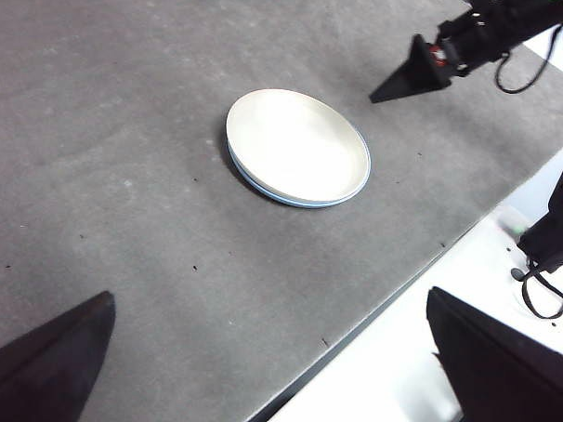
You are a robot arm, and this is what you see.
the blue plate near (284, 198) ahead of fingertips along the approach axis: 38.9 cm
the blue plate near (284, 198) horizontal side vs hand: Right
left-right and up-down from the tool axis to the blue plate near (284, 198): 1.4 cm to the right, 11.2 cm down
